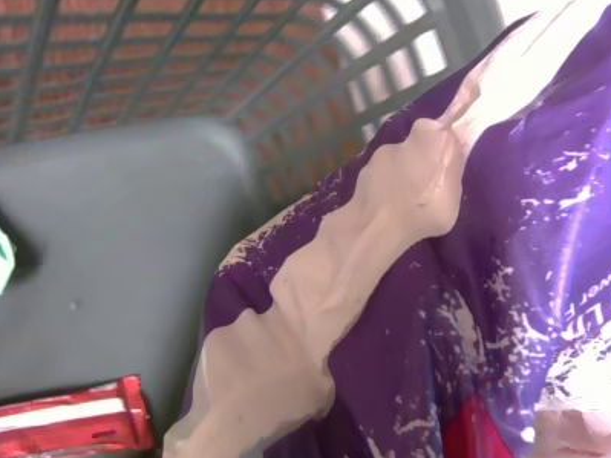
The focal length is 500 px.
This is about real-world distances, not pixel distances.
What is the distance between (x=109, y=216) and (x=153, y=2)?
0.596ft

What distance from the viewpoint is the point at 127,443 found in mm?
353

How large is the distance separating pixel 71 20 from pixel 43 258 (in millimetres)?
176

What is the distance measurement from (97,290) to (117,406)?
0.275 feet

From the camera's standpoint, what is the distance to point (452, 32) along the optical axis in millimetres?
292

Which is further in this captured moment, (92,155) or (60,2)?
(92,155)

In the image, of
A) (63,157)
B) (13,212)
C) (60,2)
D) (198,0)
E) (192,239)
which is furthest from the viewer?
(192,239)

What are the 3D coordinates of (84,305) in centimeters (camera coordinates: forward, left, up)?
(36.2, 15.6, -5.5)

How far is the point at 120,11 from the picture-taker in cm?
25.2

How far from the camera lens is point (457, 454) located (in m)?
0.066

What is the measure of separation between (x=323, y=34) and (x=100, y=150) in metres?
0.189

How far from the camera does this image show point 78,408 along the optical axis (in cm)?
34.3

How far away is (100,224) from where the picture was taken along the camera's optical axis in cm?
37.9

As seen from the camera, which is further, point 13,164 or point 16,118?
point 13,164

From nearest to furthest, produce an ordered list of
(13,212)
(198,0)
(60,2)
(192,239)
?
1. (60,2)
2. (198,0)
3. (13,212)
4. (192,239)

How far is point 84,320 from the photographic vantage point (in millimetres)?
360

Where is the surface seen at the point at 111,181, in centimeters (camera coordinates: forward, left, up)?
(39.1, 14.7, 3.6)

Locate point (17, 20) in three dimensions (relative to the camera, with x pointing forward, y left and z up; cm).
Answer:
(23.1, 12.7, 9.2)

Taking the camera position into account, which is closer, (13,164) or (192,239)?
(13,164)

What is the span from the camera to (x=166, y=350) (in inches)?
15.19

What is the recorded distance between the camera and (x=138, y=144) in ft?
1.338

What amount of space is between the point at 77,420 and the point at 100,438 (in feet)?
0.067

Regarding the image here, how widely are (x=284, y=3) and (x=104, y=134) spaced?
17.6cm
